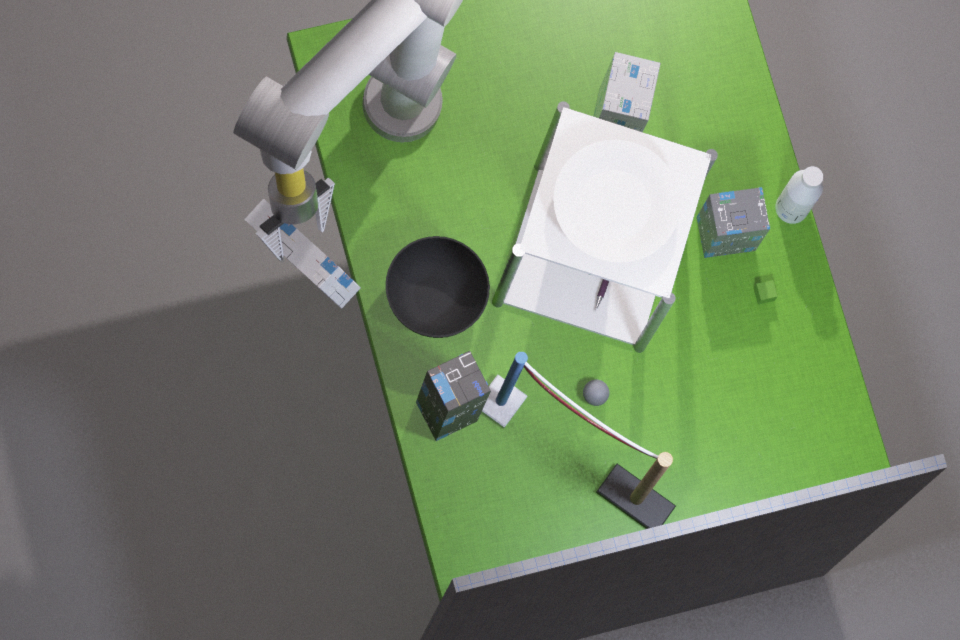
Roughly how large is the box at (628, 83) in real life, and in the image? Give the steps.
True size ≈ 10.1 cm
Endpoints: (618, 124), (635, 57)
Apparent size = √((635 - 618)² + (124 - 57)²) = 69 px
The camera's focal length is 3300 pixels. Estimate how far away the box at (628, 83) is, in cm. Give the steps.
Distance = focal length · true size / apparent size = 3300 · 10.1 / 69 = 483.0 cm
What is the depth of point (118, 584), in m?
5.353
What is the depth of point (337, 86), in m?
4.409
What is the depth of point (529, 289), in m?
4.892
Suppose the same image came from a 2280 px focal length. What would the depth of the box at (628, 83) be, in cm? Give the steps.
Distance = focal length · true size / apparent size = 2280 · 10.1 / 69 = 333.7 cm
